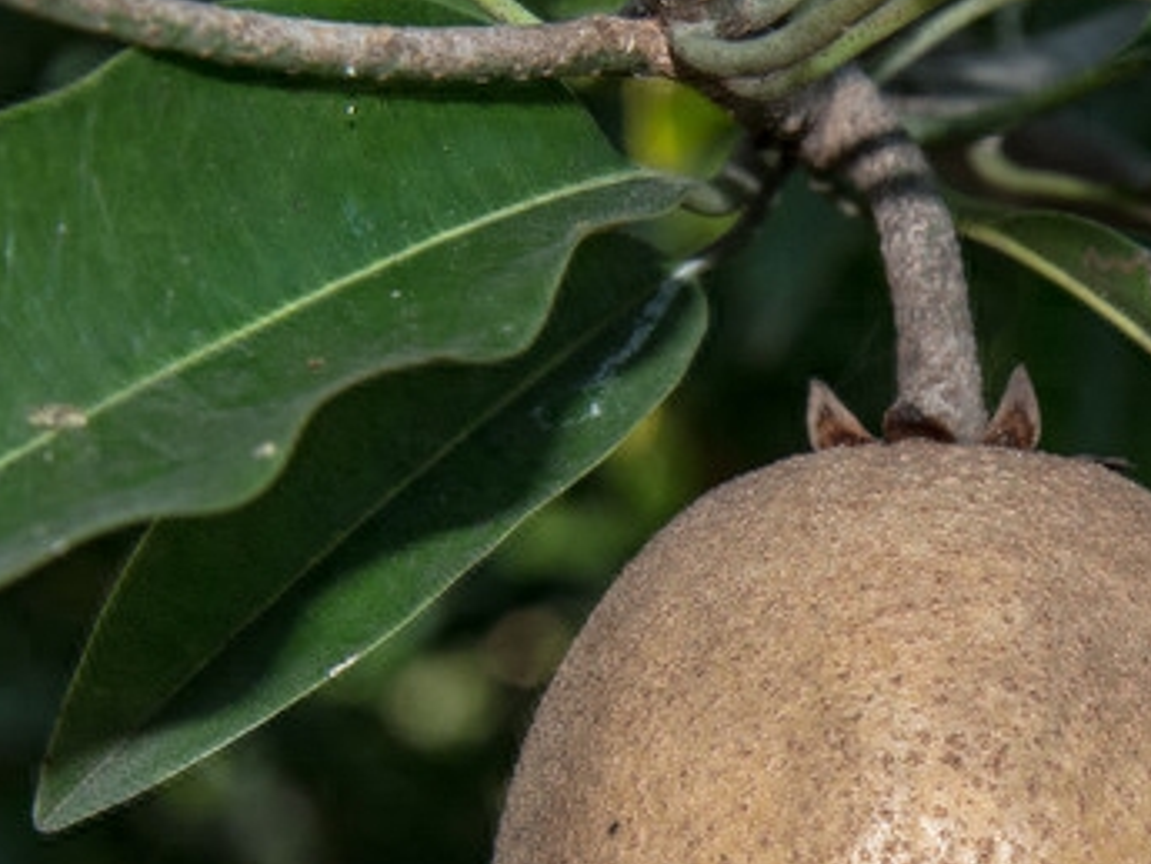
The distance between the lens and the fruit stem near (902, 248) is 340 millimetres.
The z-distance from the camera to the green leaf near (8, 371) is 300 millimetres.
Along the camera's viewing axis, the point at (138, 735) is 329 millimetres out.
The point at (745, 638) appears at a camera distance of 315 millimetres.
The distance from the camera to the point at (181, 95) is 312 millimetres.
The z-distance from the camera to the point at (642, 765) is 313 millimetres.
